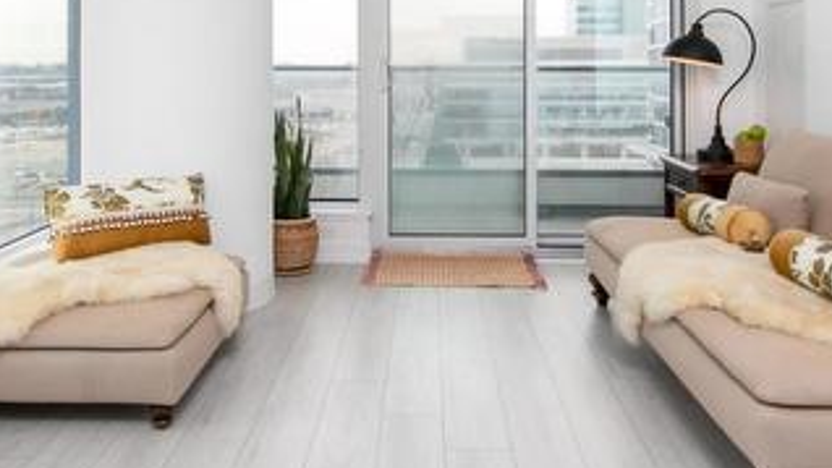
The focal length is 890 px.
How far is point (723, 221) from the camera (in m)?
3.504
